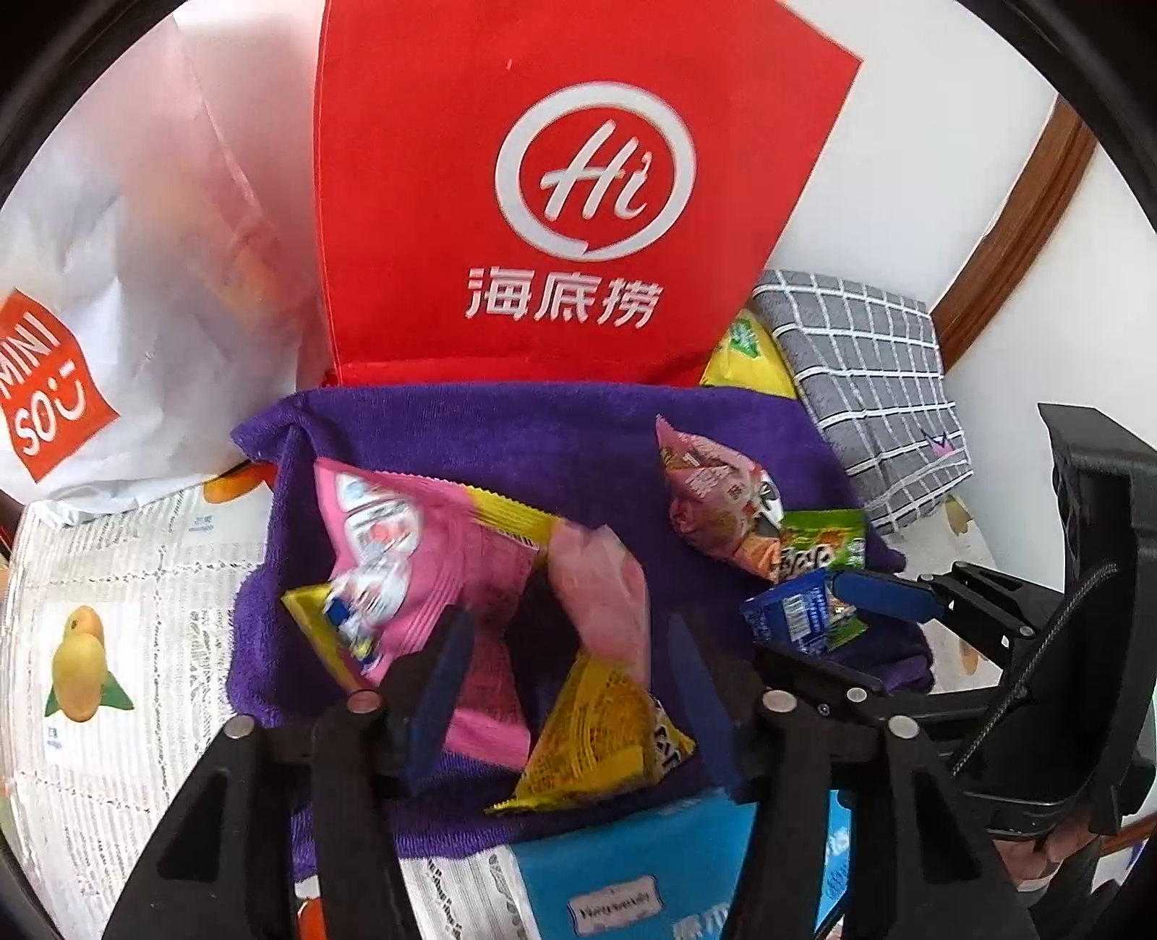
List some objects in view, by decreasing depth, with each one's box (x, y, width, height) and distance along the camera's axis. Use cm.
gray checkered cloth: [751, 270, 221, 263]; 33.2 cm
yellow snack bag: [700, 308, 97, 91]; 29.1 cm
purple towel: [228, 383, 630, 473]; 25.0 cm
green snack packet: [780, 509, 86, 72]; 21.0 cm
pink snack bag: [656, 416, 128, 168]; 20.0 cm
pink snack bag: [548, 522, 102, 167]; 16.0 cm
yellow snack bag: [490, 651, 205, 161]; 12.9 cm
pink snack bag: [315, 458, 221, 312]; 12.5 cm
yellow snack bag: [281, 584, 88, 108]; 11.9 cm

